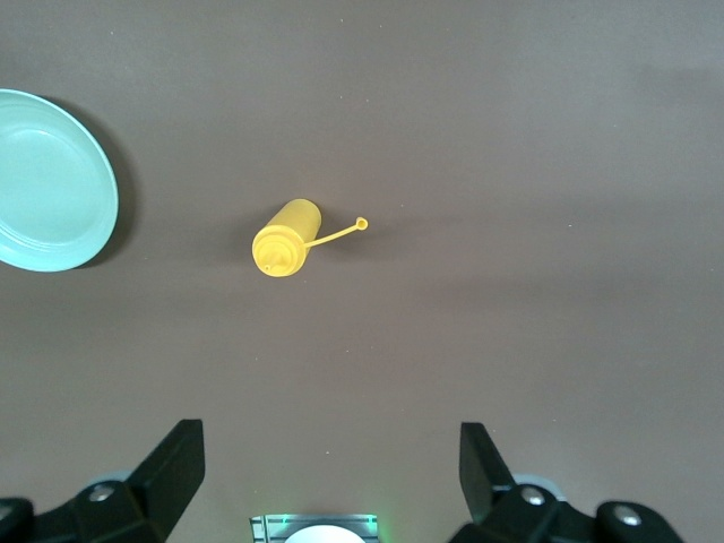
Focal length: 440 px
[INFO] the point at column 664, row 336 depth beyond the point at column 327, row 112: 9.2 centimeters
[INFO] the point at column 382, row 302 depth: 54.9 centimeters
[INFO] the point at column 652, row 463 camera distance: 63.6 centimeters
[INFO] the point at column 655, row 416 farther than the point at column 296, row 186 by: 10.8 centimeters
